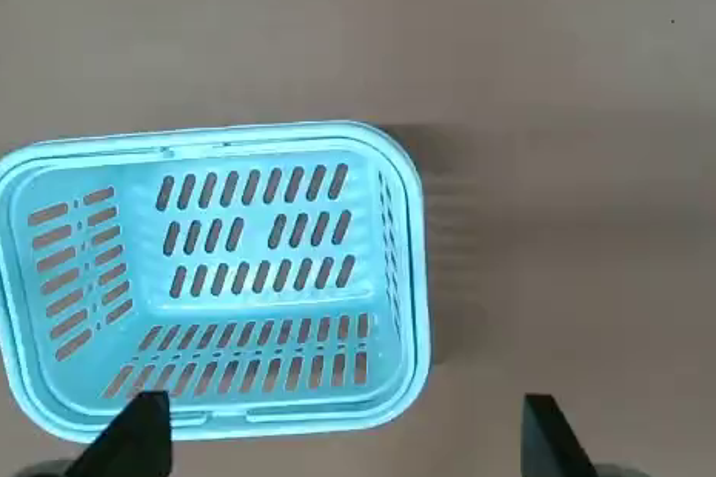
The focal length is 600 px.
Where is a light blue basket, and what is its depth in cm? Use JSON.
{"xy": [236, 270], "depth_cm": 62.0}
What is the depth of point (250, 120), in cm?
58.9
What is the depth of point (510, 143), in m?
0.593
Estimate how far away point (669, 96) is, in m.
0.583
